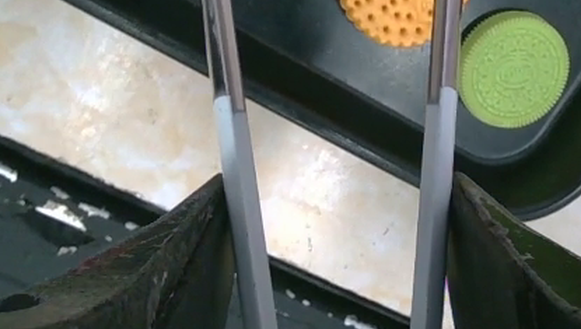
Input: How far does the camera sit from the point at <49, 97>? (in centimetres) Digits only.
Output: 22.1
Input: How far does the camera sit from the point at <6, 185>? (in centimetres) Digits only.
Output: 23.2
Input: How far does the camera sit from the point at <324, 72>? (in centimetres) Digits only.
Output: 22.2
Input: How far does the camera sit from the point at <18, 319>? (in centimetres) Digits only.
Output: 7.0
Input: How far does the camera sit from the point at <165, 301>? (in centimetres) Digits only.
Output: 8.9
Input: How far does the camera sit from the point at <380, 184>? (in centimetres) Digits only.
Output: 24.4
